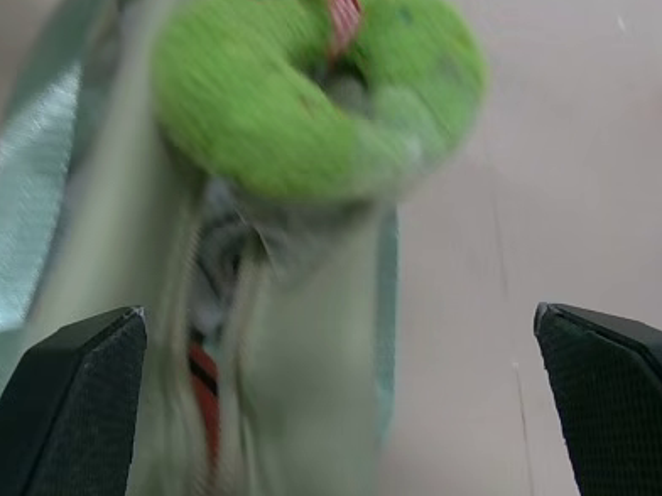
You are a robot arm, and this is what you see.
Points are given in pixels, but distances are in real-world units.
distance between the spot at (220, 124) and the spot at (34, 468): 0.07 meters
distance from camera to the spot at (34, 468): 0.06 meters
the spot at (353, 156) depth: 0.12 meters
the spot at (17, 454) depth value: 0.06 meters
